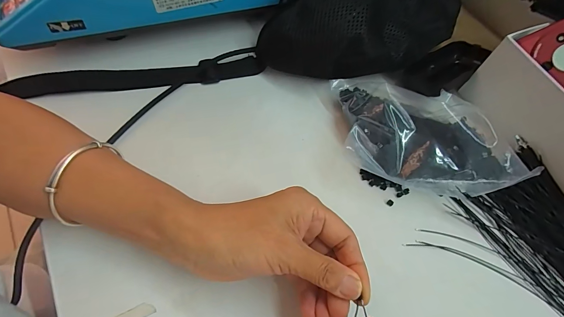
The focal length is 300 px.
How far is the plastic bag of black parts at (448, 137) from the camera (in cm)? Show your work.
Opposite edges: (348, 133), (542, 169)
Real size ≈ 19.0 cm
Size in pixels = √((542 − 348)² + (169 − 133)²) = 197 px
Depth = focal length × real size ÷ size in pixels = 300 × 19.0 ÷ 197 = 28.9 cm
